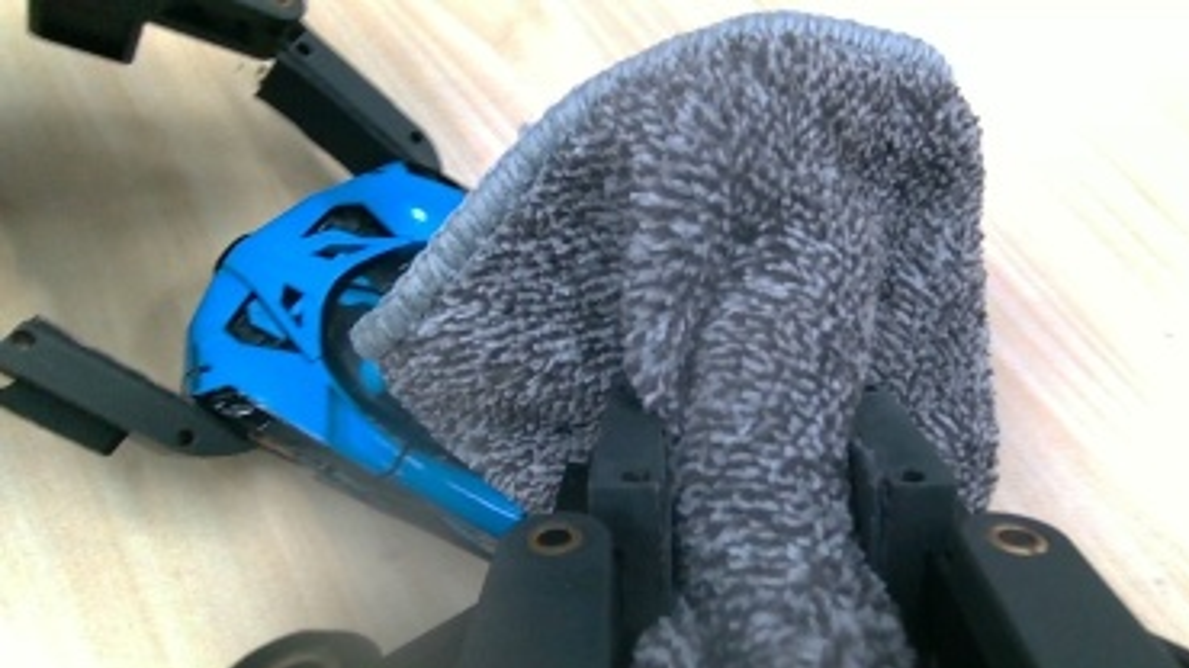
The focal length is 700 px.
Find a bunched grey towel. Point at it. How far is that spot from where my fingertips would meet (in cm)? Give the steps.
Where the fingertips would meet: pixel (735, 425), depth ≈ 11.2 cm
Bunched grey towel: pixel (756, 290), depth ≈ 8.9 cm
Ahead = object depth - fingertip depth = 8.9 - 11.2 = -2.3 cm
Right of the fingertips ≈ 0.1 cm
Down from the fingertips ≈ -1.8 cm
Straight-line distance = √(ahead² + right² + down²) = √((-2.3)² + 0.1² + (-1.8)²) = 2.9 cm
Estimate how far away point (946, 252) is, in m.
0.102
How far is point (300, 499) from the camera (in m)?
0.142
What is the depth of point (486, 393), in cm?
9.9
